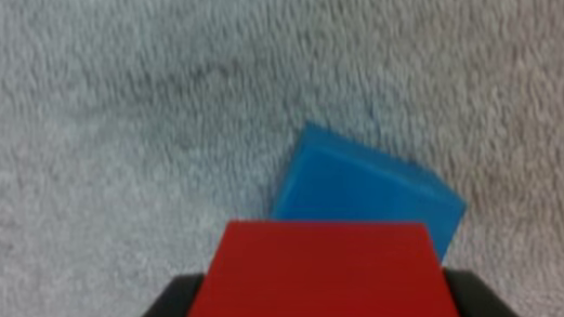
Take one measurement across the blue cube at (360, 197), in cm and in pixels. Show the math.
Actual size ≈ 4.1 cm
Opposite edges: (288, 169), (454, 235)
Size in the image = √((454 - 288)² + (235 - 169)²) = 179 px
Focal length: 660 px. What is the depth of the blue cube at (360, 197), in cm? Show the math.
Distance = focal length × actual size / size in the image = 660 × 4.1 / 179 = 15.1 cm
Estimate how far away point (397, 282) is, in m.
0.099
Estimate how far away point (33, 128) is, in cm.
19.1
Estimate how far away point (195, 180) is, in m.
0.191
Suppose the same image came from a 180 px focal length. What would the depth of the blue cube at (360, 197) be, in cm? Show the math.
Distance = focal length × actual size / size in the image = 180 × 4.1 / 179 = 4.1 cm
